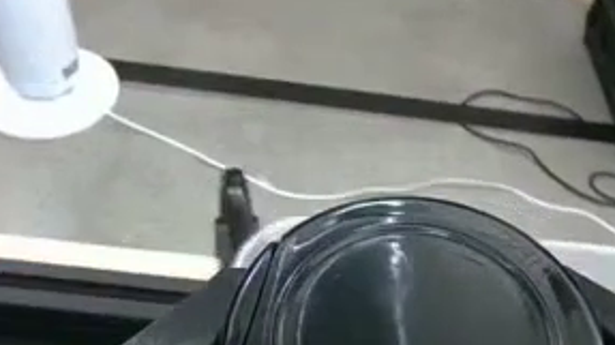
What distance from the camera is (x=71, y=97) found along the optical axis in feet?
5.113

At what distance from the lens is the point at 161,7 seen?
1.836 m

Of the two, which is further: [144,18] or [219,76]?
[144,18]

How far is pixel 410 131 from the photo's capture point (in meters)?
1.583

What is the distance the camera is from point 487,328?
0.085 metres

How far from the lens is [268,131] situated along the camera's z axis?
1553mm

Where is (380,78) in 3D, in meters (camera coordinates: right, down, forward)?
(0.180, -0.231, 1.704)

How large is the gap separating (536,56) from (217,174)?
3.009 feet

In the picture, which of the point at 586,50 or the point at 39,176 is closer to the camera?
the point at 39,176

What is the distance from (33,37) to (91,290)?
1247mm

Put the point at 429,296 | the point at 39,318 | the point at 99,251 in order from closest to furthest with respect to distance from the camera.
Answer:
the point at 429,296 → the point at 39,318 → the point at 99,251

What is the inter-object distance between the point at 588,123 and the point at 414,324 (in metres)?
1.695

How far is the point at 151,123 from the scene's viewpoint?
60.99 inches

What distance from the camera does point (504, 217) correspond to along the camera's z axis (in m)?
1.431

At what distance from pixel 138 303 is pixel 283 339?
0.613 feet

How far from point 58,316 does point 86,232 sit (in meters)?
1.128

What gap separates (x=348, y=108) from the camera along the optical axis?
162.5 cm

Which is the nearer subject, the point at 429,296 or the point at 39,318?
the point at 429,296

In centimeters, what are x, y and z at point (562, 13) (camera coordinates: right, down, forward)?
(72.6, -45.1, 194.9)

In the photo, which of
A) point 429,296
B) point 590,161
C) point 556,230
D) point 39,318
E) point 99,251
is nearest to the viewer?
point 429,296

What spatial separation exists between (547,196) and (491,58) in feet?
1.531

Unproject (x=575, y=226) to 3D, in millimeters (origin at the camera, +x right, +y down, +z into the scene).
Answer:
(559, 111, 1424)

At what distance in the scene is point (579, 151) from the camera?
1.578 m
